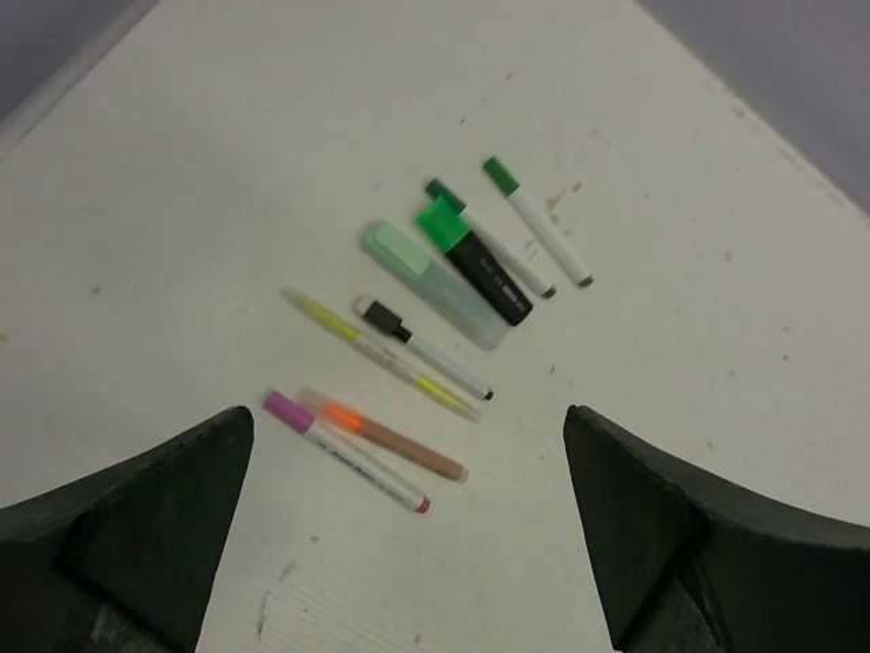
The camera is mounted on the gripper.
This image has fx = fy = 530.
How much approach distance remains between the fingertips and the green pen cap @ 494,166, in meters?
0.273 m.
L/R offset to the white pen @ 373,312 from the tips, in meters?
0.036 m left.
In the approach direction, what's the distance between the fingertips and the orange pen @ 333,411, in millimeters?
103 mm.
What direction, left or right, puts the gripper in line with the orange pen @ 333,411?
Left.
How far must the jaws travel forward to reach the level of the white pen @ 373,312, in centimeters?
15.7 cm.
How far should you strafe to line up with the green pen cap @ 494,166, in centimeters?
4.8 cm right.
